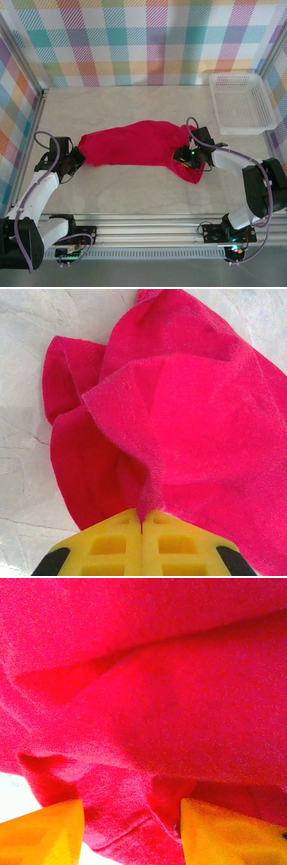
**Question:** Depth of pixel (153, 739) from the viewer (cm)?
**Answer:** 7.6

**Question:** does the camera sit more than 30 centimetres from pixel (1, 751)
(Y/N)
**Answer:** N

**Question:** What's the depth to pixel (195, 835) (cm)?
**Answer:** 7.2

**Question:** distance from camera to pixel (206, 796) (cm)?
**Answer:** 11.1

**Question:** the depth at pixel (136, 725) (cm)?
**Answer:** 7.7

